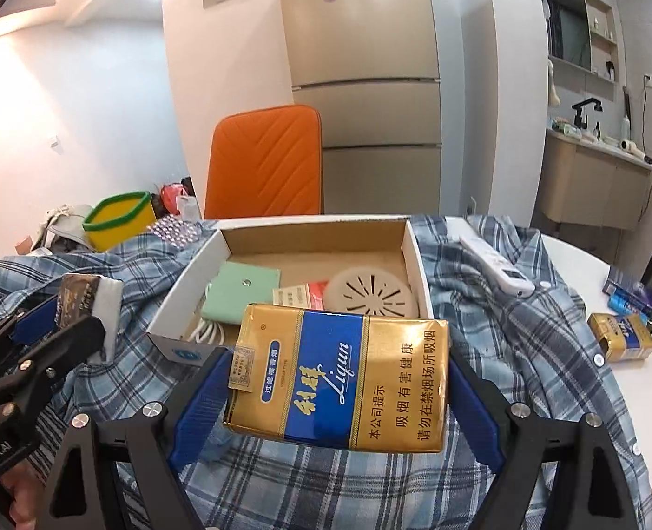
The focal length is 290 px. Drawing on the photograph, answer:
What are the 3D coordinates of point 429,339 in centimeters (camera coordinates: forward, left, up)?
(9.9, -3.8, -2.8)

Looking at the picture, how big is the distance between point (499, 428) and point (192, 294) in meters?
0.301

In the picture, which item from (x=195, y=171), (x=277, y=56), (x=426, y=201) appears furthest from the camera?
(x=195, y=171)

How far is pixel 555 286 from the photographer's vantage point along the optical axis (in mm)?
221

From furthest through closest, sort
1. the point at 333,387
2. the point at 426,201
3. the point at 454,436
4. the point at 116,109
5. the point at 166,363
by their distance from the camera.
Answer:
the point at 116,109 > the point at 426,201 > the point at 166,363 > the point at 454,436 > the point at 333,387

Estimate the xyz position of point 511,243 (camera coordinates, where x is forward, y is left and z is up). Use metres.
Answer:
(0.316, -0.242, 0.030)

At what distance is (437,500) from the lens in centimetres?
11.8

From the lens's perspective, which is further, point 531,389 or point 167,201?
point 167,201

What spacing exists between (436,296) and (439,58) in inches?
57.03

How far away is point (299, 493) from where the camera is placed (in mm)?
136

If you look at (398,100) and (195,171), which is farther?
(195,171)

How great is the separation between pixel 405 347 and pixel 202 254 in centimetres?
28.0

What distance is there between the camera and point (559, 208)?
971 mm

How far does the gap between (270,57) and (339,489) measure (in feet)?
5.454

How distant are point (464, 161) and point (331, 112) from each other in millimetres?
849

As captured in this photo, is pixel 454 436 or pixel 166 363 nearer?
pixel 454 436

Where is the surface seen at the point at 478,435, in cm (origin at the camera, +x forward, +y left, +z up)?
(6.5, -4.6, -5.1)

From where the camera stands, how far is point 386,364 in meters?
0.098

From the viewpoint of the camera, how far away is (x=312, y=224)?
33.8cm

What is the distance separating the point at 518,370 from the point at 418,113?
3.015ft

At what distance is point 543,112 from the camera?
2.502 feet

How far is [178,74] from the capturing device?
4.196 feet

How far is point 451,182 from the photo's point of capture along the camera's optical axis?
1.468 metres
